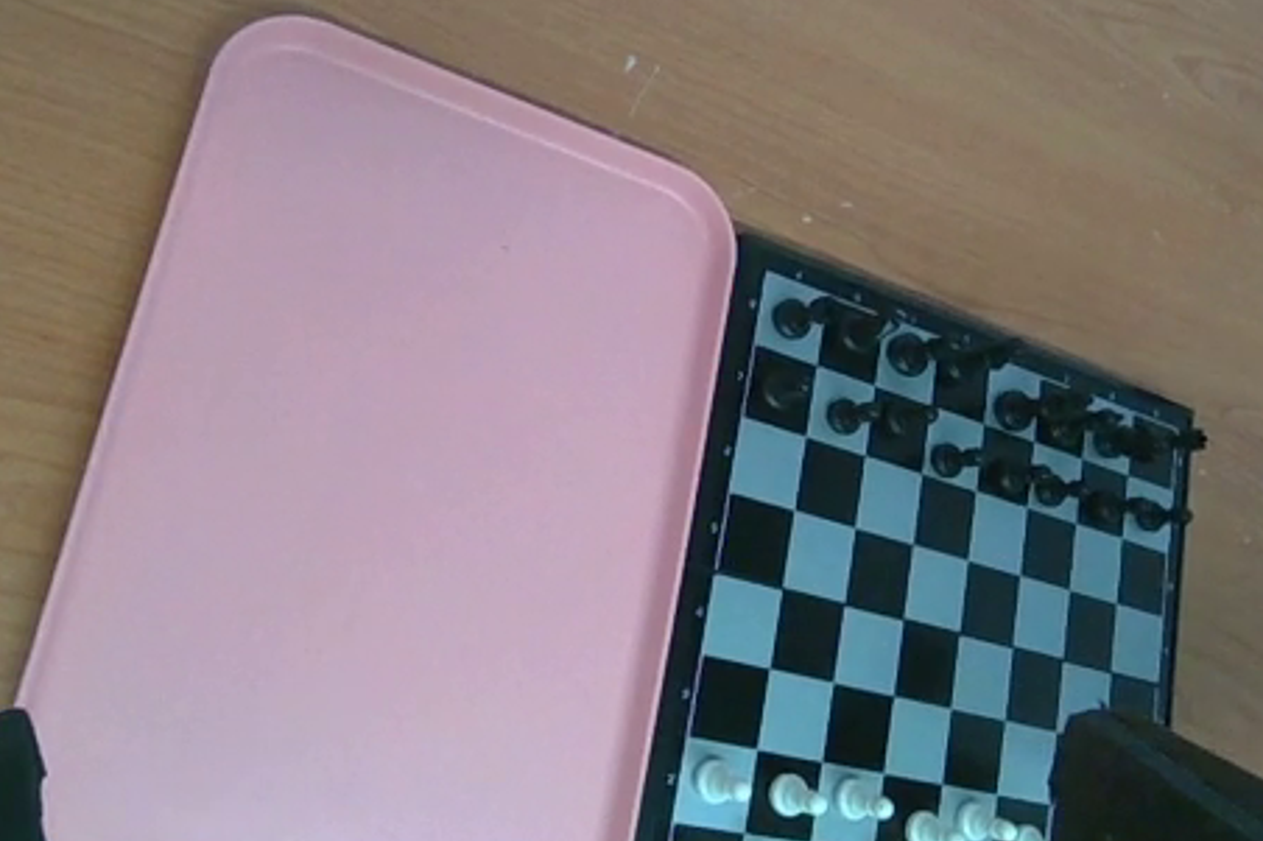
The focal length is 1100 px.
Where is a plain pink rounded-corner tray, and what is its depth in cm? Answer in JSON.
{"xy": [342, 680], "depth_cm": 37.7}
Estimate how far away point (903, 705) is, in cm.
45.6
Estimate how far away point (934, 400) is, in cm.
48.5
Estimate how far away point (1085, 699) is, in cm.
49.8
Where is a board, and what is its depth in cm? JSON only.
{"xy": [895, 624], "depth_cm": 46.0}
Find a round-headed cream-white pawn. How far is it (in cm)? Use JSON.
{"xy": [713, 778], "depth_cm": 41.0}
